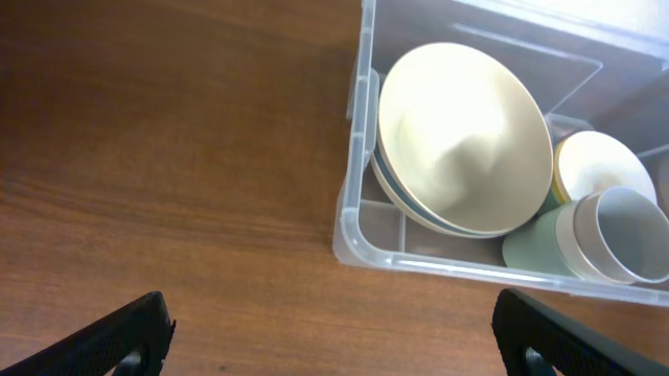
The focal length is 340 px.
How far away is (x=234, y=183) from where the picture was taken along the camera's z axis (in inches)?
13.77

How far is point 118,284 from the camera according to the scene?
296 millimetres

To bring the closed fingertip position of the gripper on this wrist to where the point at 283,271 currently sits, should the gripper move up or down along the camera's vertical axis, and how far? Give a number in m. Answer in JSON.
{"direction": "down", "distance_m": 0.046}

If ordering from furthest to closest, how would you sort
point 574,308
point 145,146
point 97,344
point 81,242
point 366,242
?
point 574,308 → point 145,146 → point 81,242 → point 366,242 → point 97,344

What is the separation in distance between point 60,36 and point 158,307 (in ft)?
1.398

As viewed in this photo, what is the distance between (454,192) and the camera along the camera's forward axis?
0.366m

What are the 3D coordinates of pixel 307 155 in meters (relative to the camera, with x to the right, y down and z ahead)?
(-0.031, -0.038, 0.377)

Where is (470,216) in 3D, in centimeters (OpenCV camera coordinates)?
(13.9, 2.9, 34.8)

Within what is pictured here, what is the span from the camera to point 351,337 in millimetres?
319

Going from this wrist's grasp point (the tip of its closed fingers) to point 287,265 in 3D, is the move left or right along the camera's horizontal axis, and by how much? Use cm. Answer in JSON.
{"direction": "left", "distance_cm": 4.6}

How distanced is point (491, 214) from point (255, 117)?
27.5cm

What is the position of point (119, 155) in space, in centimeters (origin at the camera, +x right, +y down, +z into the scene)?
(-21.6, -3.4, 33.6)

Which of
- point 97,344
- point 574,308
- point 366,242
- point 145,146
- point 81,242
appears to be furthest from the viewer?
point 574,308

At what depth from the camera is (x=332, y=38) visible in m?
0.445

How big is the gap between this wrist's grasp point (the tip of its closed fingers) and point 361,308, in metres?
0.251

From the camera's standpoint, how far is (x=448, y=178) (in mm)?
372

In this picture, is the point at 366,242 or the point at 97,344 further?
the point at 366,242

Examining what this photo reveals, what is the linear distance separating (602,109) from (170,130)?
21.13 inches

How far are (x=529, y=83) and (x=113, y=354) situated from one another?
0.479 meters

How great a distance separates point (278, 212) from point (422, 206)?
145 mm

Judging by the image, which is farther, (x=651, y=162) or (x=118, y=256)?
(x=651, y=162)

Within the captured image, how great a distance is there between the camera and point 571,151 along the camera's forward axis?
364 mm

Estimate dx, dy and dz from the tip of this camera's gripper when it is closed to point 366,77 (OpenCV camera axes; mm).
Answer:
(24, -120, 167)

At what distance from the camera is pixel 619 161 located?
0.374m

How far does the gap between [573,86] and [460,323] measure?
0.319 m

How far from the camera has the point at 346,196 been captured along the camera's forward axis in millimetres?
223

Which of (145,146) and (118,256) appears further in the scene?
(145,146)
